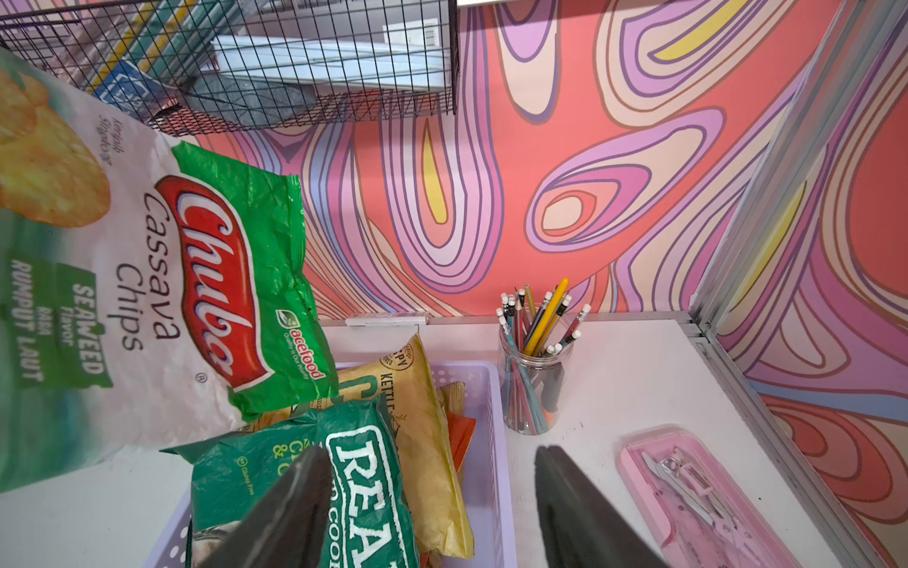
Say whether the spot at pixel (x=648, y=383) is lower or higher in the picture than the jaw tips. Higher
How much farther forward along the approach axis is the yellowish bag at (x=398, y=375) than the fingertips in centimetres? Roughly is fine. 21 cm
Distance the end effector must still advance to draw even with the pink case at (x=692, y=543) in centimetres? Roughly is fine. 12 cm
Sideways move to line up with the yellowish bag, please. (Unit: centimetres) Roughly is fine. Left: 5 cm
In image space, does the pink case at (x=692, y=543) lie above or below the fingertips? Below
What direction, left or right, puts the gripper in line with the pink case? Right
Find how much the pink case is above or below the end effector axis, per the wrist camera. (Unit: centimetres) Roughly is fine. Down: 28 cm
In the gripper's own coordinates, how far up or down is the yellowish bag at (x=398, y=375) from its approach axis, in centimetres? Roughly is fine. Down: 15 cm
